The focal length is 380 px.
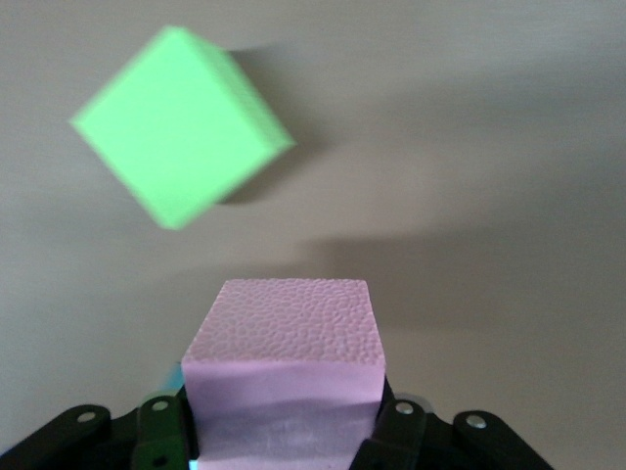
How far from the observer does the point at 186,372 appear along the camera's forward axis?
0.359 feet

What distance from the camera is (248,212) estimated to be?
0.228 m

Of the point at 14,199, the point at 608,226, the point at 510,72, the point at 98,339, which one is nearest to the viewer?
the point at 510,72

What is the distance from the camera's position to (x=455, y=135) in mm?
206

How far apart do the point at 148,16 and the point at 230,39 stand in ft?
0.148

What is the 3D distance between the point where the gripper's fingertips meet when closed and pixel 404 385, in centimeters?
12.3

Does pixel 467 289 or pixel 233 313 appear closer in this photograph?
pixel 233 313

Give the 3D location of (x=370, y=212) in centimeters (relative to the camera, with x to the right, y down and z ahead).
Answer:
(3.2, -1.5, 22.3)

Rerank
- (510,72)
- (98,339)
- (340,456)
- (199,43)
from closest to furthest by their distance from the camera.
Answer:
(340,456) < (199,43) < (510,72) < (98,339)

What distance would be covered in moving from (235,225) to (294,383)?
137mm

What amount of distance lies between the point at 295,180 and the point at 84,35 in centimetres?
13.8

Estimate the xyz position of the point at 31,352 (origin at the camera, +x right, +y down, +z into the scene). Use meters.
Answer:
(-0.205, 0.082, 0.271)

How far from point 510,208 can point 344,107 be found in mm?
110

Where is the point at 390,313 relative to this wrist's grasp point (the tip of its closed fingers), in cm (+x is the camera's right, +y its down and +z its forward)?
(5.8, -1.5, 7.8)

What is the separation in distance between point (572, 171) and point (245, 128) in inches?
7.06

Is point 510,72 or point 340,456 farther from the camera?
point 510,72

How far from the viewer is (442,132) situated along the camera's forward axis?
0.206 metres

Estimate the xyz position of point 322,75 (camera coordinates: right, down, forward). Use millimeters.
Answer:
(3, -87, 202)

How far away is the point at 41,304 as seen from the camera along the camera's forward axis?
0.258 meters

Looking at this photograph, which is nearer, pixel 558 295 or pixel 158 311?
pixel 558 295

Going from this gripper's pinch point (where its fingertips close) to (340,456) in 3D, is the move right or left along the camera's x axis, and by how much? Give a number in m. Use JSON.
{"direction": "right", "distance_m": 0.018}

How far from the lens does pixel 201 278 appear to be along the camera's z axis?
244 millimetres

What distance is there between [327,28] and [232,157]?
9.3 cm

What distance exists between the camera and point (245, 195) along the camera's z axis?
225mm

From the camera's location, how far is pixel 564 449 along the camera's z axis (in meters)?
0.265

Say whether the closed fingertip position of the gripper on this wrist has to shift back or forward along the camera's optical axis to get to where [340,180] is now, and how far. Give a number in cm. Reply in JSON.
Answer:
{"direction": "forward", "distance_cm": 5.4}

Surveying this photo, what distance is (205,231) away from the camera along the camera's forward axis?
0.234m
